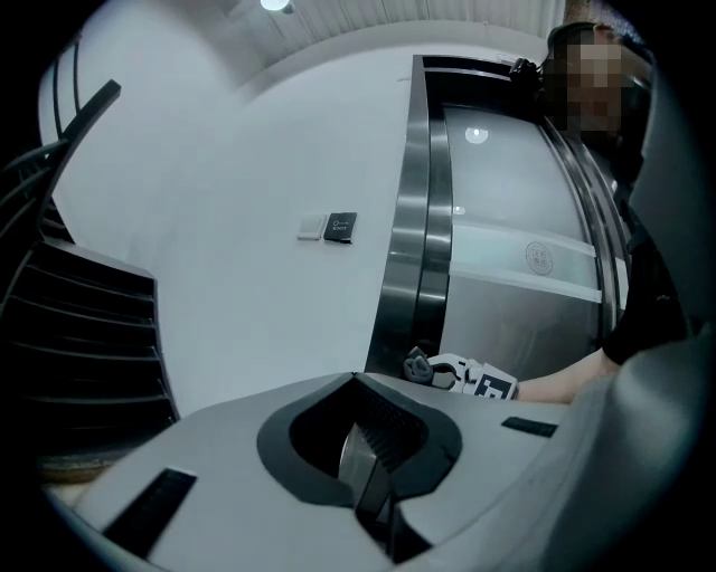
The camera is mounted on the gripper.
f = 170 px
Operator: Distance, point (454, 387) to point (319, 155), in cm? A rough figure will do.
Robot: 86 cm
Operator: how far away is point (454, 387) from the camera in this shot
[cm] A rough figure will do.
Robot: 26 cm
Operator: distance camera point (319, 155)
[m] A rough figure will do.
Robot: 0.60 m
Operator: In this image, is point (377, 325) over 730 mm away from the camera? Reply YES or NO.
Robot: NO
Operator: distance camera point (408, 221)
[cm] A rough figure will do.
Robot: 38 cm
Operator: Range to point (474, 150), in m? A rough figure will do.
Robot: 0.59 m
